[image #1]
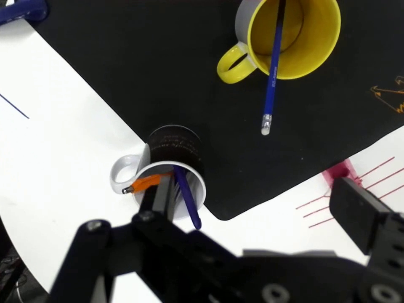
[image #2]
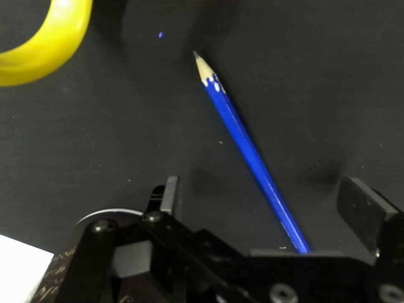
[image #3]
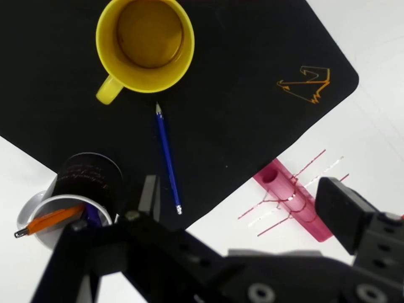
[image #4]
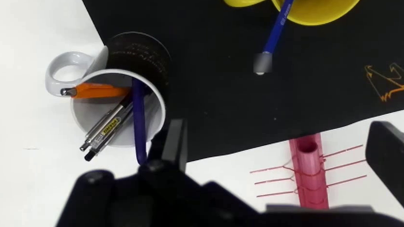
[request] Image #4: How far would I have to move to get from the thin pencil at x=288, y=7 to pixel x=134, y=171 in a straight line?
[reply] around 13.2 inches
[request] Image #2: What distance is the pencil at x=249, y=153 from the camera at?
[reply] around 6.1 inches
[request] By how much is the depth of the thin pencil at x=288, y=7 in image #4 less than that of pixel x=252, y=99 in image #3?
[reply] 4.4 inches
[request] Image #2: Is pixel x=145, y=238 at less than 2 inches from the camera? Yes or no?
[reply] no
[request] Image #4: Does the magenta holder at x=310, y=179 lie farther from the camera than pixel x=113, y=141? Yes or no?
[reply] yes
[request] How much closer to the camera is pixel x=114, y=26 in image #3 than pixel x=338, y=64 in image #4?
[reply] 4.4 inches
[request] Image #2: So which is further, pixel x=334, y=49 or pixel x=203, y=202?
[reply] pixel x=203, y=202
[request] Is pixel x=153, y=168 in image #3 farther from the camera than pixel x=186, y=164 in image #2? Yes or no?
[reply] yes
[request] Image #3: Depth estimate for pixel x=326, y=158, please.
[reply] around 16.9 inches
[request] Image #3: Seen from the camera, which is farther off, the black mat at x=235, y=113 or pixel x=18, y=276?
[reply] pixel x=18, y=276
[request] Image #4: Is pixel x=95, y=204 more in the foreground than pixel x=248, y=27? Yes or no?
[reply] yes
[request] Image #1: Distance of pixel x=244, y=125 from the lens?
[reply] around 16.0 inches
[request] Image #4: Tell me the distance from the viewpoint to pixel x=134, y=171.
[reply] around 19.4 inches
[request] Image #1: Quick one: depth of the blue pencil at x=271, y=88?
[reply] around 10.3 inches
